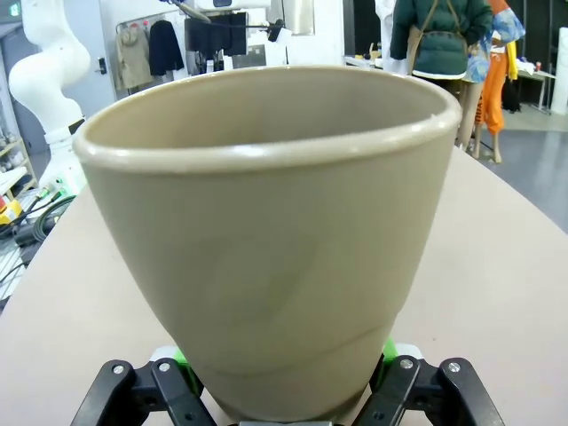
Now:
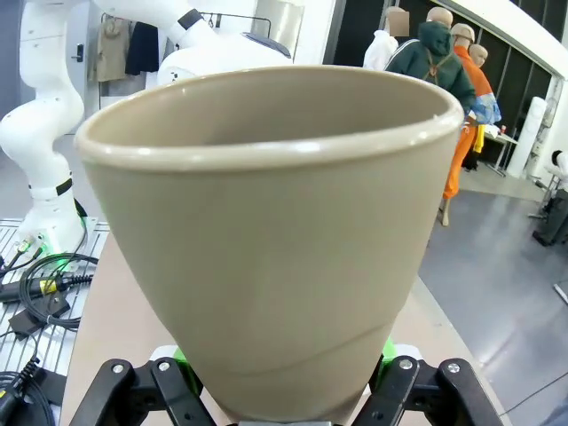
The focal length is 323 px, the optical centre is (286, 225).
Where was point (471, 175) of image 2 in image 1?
[516, 116]
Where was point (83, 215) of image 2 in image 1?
hidden
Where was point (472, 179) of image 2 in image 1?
[518, 119]
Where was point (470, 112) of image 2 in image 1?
[493, 32]
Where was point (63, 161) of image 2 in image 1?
[74, 105]
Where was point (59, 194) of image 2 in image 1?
[71, 134]
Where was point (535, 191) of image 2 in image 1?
out of view
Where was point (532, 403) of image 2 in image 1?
out of view
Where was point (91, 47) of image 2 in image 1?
[113, 58]
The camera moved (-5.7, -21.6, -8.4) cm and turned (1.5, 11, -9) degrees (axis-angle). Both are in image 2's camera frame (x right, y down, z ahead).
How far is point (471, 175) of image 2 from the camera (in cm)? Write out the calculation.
In image 1: (516, 116)
Lens distortion: too large to triangulate
Depth by eye ~ 420.1 cm
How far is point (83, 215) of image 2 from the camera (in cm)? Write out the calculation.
In image 1: hidden, so can't triangulate
Depth by eye ~ 79.7 cm
